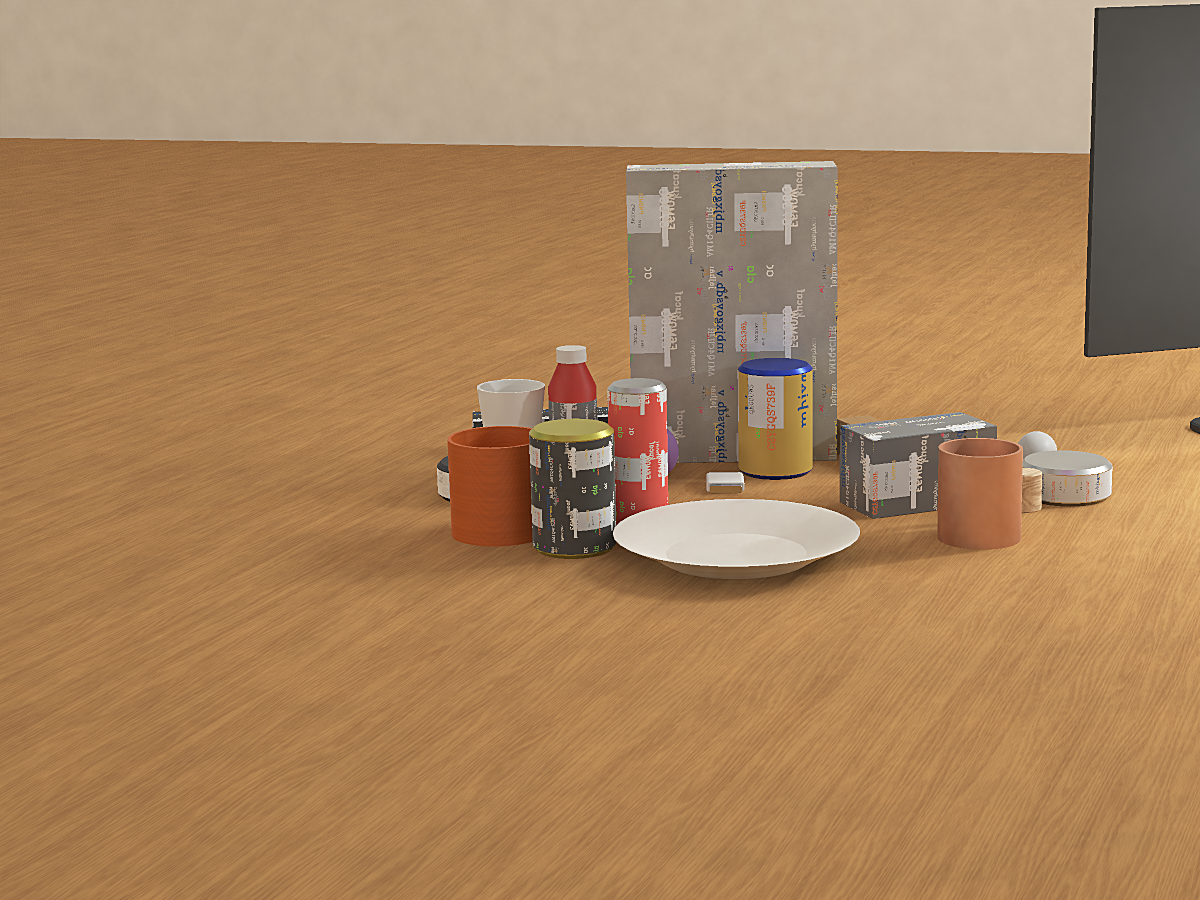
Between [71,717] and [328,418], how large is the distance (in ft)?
3.114

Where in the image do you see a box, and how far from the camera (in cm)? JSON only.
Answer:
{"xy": [899, 461], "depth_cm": 190.3}

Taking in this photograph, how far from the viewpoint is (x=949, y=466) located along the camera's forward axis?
5.913ft

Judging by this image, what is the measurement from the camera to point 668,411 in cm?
211.8

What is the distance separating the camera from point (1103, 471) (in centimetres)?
193.1

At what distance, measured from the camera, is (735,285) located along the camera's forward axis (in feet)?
6.842

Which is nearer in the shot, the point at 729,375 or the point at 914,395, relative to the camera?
the point at 729,375

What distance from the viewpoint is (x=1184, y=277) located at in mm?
2090

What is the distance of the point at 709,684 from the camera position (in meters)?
1.491

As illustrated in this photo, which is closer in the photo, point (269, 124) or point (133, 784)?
point (133, 784)

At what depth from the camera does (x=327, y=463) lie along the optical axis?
216.7cm

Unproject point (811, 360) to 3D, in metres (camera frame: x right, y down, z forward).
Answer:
(0.214, -0.090, 2.101)

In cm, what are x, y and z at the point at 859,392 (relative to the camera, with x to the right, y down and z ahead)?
(30.5, -6.8, 244.4)

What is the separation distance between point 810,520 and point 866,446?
0.336 ft

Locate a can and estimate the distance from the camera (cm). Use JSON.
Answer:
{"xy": [639, 444], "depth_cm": 185.6}

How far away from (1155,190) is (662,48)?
137.22 inches

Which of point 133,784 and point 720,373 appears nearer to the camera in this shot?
point 133,784

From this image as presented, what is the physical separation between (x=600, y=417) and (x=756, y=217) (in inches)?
10.86

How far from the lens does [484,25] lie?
5613 millimetres
